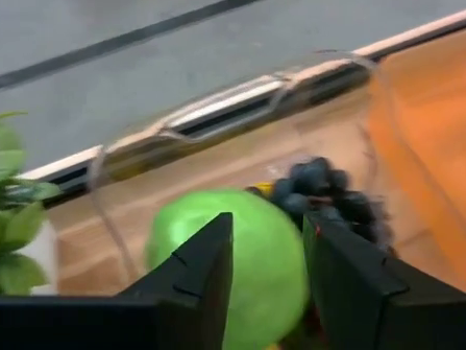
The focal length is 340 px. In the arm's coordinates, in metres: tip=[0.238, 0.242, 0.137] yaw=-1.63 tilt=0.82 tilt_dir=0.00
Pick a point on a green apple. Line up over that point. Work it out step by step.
Green apple: pixel (270, 283)
Going straight down, the gripper lands at: (269, 248)
Error right in the picture ≈ 0.000 m
Error up in the picture ≈ -0.013 m
Picture right, in the arm's axes = (cos(yaw), sin(yaw)) = (cos(-1.63), sin(-1.63)) = (-0.059, -0.998)
Picture up, in the arm's axes = (-sin(yaw), cos(yaw)) = (0.998, -0.059)
Move = error right × picture right + error up × picture up = 0.000 × (-0.059, -0.998) + (-0.013) × (0.998, -0.059) = (-0.013, 0.001) m
Goal = tip + move = (0.238, 0.242) + (-0.013, 0.001) = (0.225, 0.243) m
Length of the move = √((-0.013)² + 0.001²) = 0.013 m
Already lined up (within 0.02 m)? 0.013 < 0.02, so yes
